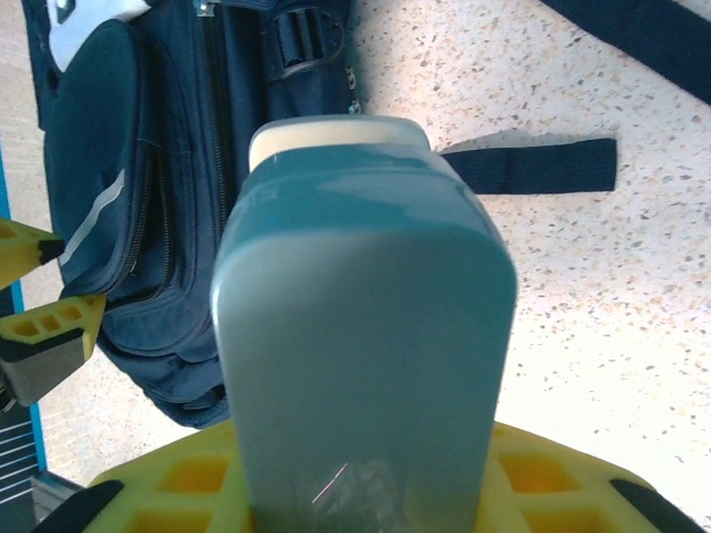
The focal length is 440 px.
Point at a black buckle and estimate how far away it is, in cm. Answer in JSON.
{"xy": [304, 38], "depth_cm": 22.6}
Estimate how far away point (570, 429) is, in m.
0.226
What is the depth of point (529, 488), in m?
0.065
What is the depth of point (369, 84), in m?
0.277
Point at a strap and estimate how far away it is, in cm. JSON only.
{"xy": [579, 167], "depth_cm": 21.2}
